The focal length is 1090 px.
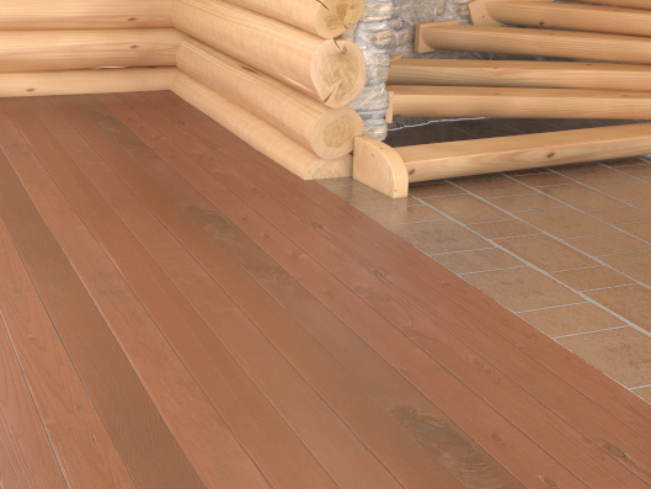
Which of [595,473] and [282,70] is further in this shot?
[282,70]

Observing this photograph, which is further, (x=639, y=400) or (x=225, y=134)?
(x=225, y=134)

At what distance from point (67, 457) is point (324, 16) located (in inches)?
146

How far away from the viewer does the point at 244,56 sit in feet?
25.6

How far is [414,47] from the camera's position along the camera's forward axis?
8.29 m

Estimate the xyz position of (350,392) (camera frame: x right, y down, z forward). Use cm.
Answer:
(9, 56, 410)

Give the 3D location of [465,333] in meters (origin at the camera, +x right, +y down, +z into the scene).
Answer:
(0.60, 0.38, 4.66)

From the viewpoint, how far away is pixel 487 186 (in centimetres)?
689

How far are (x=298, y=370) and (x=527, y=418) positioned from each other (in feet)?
3.00

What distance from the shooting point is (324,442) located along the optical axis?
12.2 ft

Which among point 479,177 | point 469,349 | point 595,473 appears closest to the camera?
point 595,473

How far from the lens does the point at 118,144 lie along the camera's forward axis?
25.0 feet

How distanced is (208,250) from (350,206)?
1.13 metres

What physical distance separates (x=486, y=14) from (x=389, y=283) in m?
3.95

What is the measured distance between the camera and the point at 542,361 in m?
4.41

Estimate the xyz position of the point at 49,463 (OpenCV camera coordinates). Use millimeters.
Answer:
(-893, 711, 3557)

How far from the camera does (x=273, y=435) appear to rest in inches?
149

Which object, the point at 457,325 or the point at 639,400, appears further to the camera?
the point at 457,325

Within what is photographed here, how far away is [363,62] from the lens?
6.72 m

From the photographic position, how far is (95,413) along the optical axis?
12.8ft

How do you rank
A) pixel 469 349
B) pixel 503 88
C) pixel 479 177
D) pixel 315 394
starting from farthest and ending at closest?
1. pixel 503 88
2. pixel 479 177
3. pixel 469 349
4. pixel 315 394

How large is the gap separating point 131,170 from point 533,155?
8.51 feet

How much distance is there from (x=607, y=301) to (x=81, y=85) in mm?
5578
